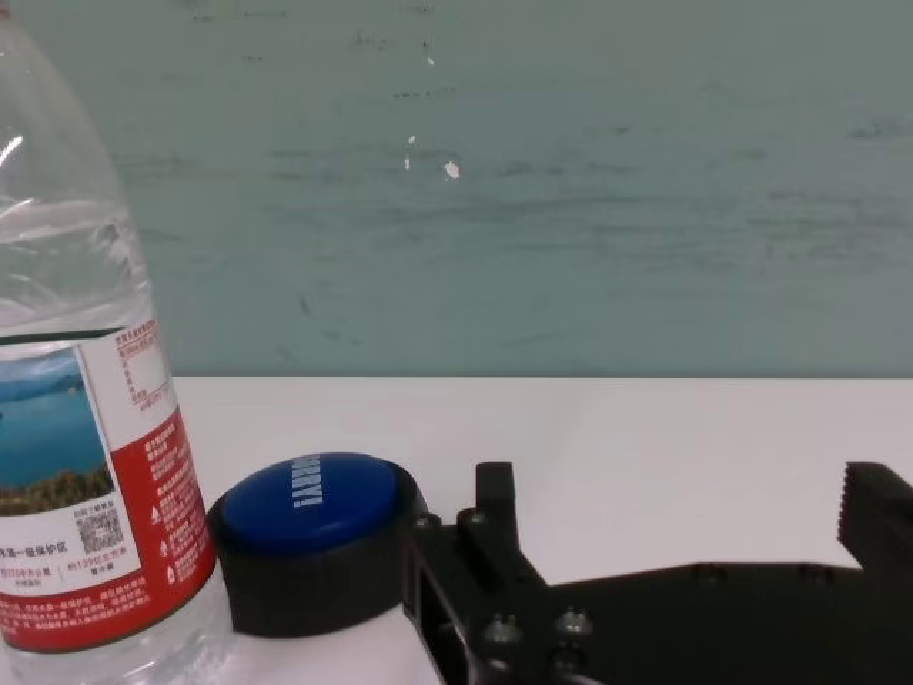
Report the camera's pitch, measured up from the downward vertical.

72 degrees

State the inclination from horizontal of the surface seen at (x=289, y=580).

78 degrees

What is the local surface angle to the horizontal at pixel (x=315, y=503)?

6 degrees

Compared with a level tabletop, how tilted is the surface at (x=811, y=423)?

0 degrees

